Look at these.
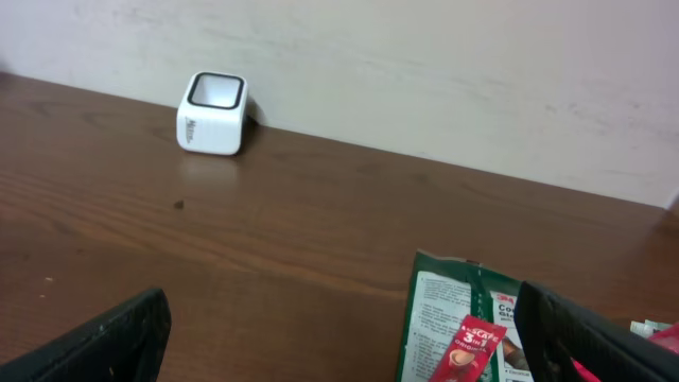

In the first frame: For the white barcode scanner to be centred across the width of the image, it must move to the right.
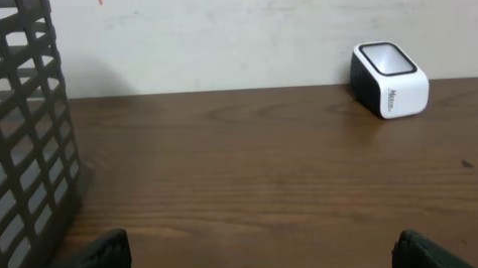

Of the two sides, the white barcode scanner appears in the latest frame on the right.
